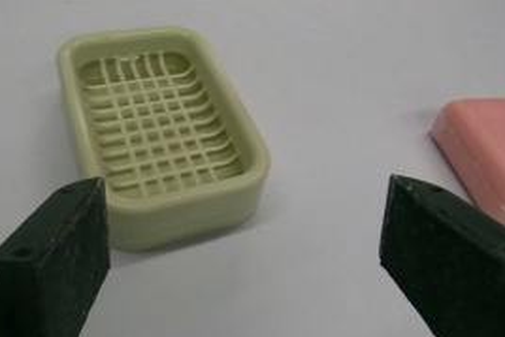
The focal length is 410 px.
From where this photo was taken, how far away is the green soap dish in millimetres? 221
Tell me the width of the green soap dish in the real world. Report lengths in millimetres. 86
